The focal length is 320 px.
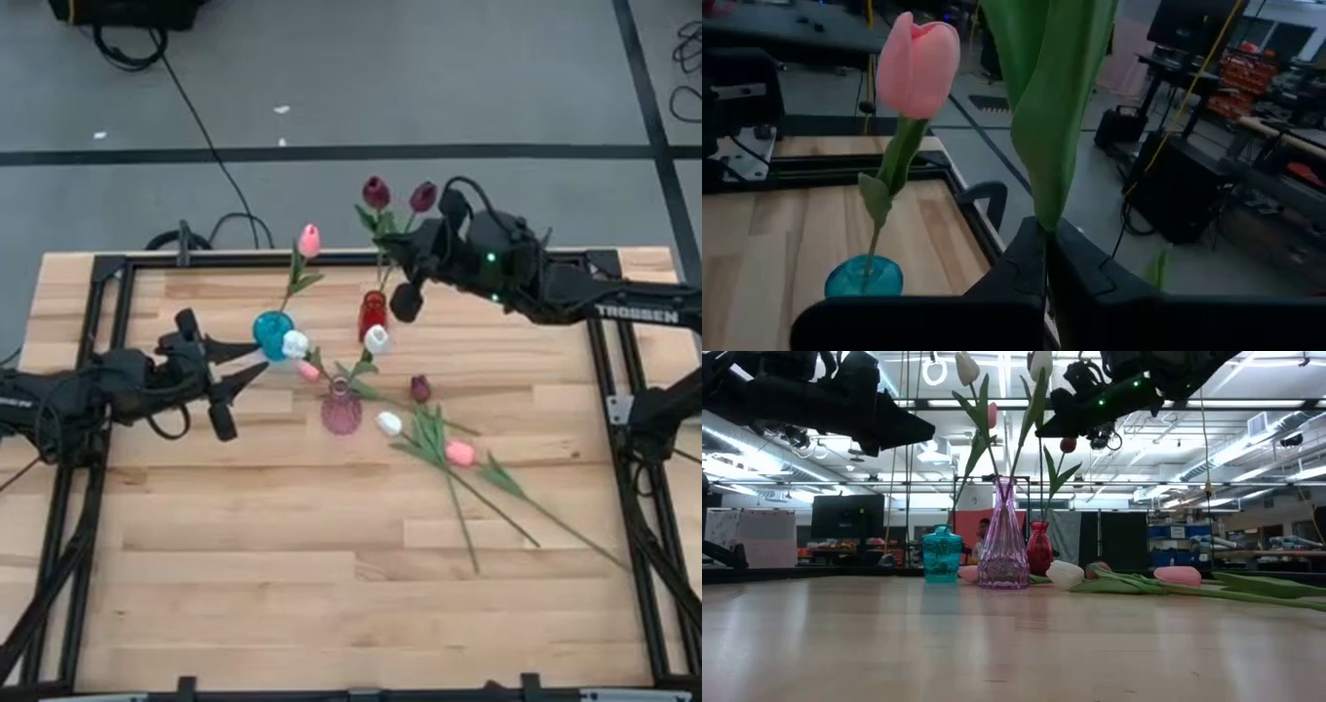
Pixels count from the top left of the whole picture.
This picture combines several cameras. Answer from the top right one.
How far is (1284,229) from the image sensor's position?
2.236 m

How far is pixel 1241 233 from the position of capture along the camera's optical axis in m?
2.267

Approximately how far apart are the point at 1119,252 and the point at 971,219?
59.99 inches

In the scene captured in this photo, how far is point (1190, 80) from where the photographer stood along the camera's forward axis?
2.240 m

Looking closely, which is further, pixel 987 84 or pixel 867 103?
pixel 987 84

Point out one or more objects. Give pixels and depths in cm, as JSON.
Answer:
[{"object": "green leaf", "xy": [1049, 97], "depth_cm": 8.6}]

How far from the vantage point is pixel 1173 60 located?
8.190ft

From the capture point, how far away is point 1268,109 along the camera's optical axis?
2.212 metres

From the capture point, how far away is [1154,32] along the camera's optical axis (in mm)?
2491

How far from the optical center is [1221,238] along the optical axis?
2.200 m

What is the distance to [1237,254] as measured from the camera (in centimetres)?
207.3

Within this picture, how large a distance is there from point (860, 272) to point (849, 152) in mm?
376

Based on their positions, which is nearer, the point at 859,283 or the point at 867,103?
the point at 859,283

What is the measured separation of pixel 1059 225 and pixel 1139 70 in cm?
473.5

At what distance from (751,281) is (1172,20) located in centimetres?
276.1

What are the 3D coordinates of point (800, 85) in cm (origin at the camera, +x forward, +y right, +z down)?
(283.0, -194.5, -82.6)

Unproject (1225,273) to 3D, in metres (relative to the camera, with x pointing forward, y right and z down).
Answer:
(1.879, 1.244, 0.577)

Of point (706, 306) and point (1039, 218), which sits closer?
point (1039, 218)
